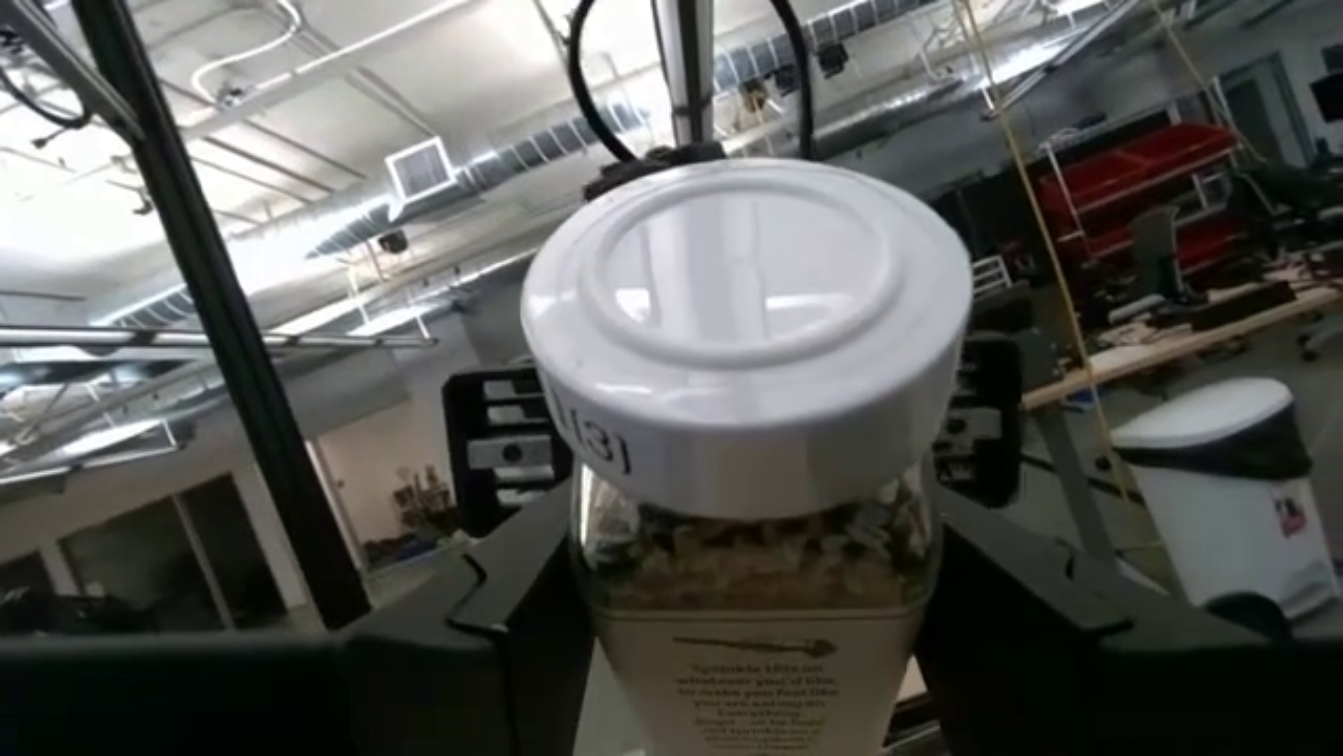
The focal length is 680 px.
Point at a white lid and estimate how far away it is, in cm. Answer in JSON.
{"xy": [748, 290], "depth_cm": 7.1}
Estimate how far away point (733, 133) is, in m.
4.713
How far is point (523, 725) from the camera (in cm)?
6.9
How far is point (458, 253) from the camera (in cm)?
483.6
